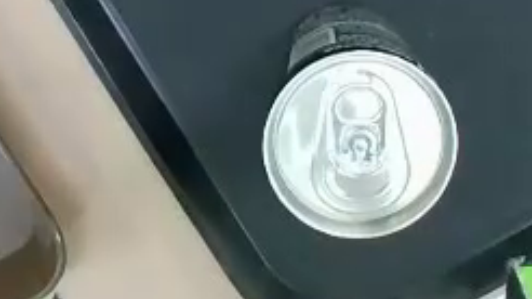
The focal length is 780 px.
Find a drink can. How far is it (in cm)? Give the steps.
Pixel: (360, 148)
Edge pixels: (276, 99), (455, 157)
Apparent size = sqrt((455 - 276)^2 + (157 - 99)^2) = 188 px
True size ≈ 5.0 cm
Distance = focal length * true size / apparent size = 780 * 5.0 / 188 = 20.7 cm
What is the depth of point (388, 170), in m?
0.202
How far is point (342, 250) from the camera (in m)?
0.334
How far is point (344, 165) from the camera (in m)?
0.202
